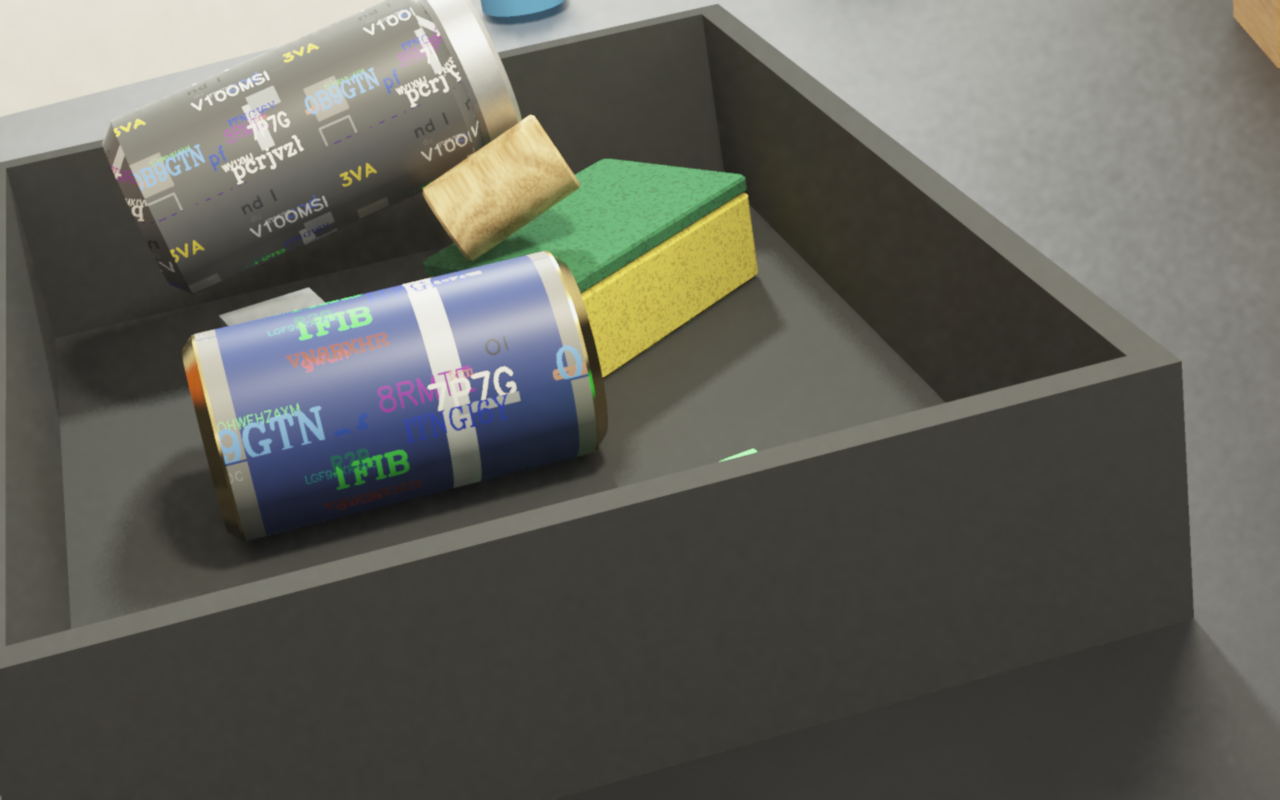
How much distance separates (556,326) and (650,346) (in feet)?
0.363

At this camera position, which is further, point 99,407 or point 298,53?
point 99,407

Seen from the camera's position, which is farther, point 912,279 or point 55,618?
point 912,279

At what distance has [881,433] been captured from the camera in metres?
0.534

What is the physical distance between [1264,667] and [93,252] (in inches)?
19.69

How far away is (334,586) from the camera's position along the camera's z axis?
508mm

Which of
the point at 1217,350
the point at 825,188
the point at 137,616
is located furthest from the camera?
the point at 825,188

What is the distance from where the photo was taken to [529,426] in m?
0.673

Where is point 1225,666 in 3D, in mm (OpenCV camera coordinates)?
(148, 67, 555)

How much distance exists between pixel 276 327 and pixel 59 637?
0.606 feet

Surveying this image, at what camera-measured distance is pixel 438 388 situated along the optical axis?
662 mm

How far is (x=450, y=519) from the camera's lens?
26.88 inches

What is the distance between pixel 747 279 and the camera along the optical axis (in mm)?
814

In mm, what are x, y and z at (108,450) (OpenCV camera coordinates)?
(-186, 18, 768)

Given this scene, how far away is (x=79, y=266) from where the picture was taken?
33.99 inches

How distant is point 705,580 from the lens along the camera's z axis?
1.750 ft

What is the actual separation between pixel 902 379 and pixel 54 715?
32.2 centimetres
